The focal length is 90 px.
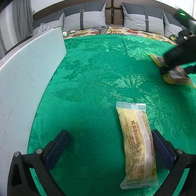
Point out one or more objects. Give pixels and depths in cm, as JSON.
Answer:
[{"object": "long snack bar", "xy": [136, 145], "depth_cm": 8.5}, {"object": "green bedspread", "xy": [84, 90], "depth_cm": 15.9}]

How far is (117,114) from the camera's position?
0.408ft

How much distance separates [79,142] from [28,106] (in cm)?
9.8

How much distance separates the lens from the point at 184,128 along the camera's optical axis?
92mm

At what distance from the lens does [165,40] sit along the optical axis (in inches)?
24.65

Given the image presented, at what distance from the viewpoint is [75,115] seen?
5.11 inches

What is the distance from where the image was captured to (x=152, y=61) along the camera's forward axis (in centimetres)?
20.8

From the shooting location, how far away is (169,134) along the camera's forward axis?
3.68 inches

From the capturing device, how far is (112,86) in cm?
15.8

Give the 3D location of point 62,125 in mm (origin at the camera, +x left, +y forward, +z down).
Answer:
(50, 122, 37)

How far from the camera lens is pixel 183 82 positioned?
0.436 ft

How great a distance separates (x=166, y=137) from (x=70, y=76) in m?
0.201

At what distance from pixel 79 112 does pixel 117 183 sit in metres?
0.104

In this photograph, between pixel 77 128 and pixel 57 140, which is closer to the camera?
pixel 57 140

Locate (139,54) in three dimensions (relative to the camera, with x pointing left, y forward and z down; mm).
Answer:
(-116, 233, -127)

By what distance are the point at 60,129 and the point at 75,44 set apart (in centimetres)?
33.4

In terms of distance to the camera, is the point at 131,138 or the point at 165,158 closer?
the point at 165,158

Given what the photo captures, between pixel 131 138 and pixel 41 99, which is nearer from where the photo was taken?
pixel 131 138
